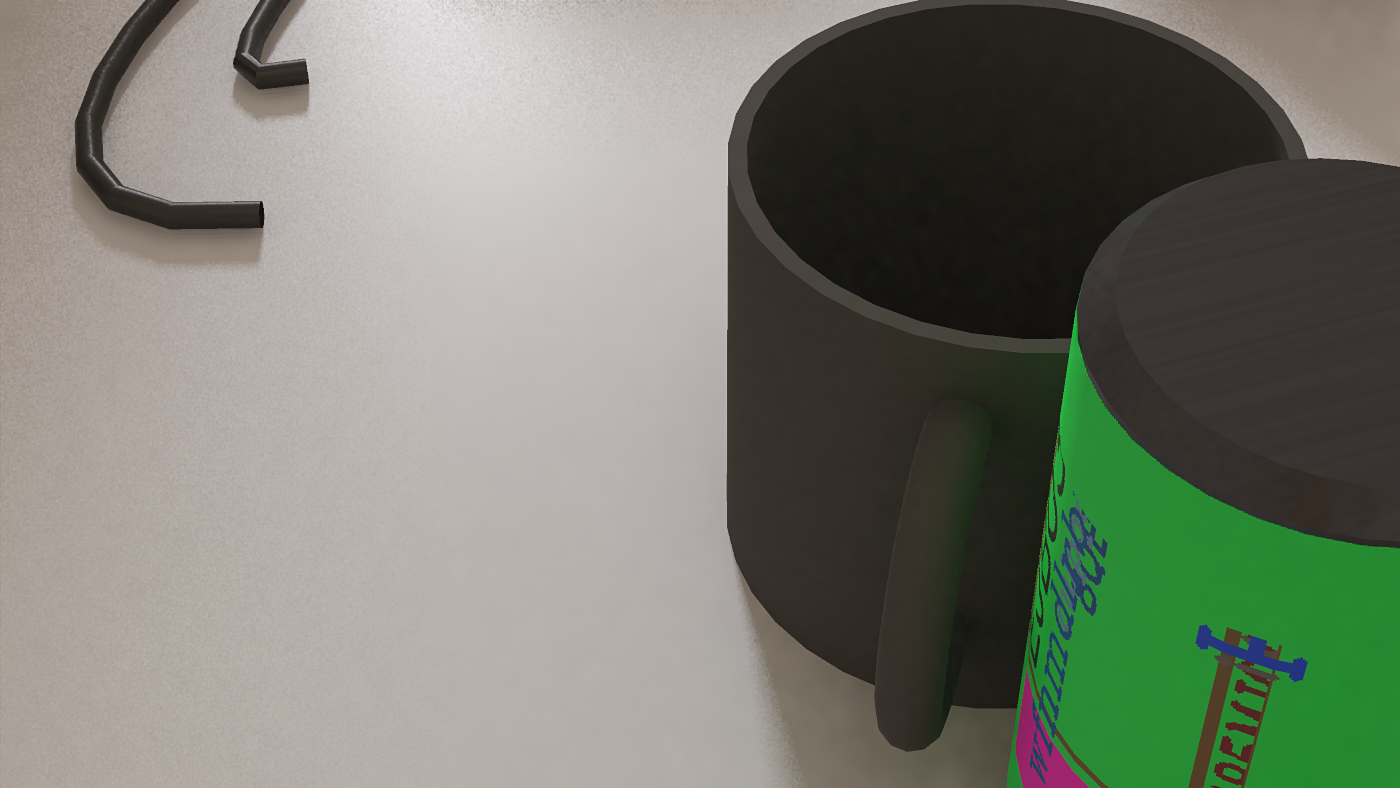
Looking at the mug located at (x=960, y=230) and the spot at pixel (x=791, y=365), the camera sits closer to the spot at pixel (x=791, y=365).
Looking at the spot at pixel (x=209, y=716) and the spot at pixel (x=1241, y=565), the camera sits closer to the spot at pixel (x=1241, y=565).
The mug located at (x=960, y=230) lies at a distance from the spot at pixel (x=209, y=716) of about 16.0 centimeters.
